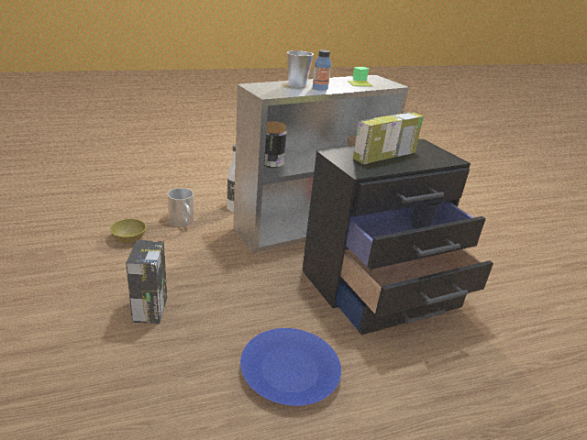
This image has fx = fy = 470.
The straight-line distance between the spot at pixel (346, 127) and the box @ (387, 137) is 0.44 m.
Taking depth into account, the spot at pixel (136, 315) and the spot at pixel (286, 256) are 0.49 m apart.
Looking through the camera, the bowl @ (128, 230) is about 1.43 m away.
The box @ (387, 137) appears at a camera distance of 1.12 m.
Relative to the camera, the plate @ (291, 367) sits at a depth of 1.02 m.
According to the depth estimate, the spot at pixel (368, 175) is 1.06 m from the camera.
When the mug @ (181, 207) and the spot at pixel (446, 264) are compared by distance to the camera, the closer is the spot at pixel (446, 264).
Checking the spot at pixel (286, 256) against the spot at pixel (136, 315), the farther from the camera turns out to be the spot at pixel (286, 256).
